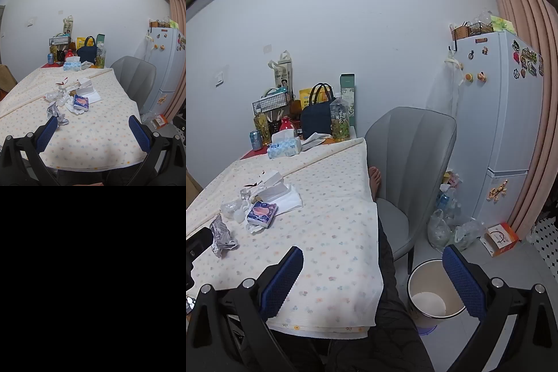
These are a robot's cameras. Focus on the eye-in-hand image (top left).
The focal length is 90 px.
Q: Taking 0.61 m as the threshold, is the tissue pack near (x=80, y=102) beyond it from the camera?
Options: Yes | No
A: No
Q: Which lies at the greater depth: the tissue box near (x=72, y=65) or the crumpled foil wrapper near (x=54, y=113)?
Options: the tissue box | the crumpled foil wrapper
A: the tissue box
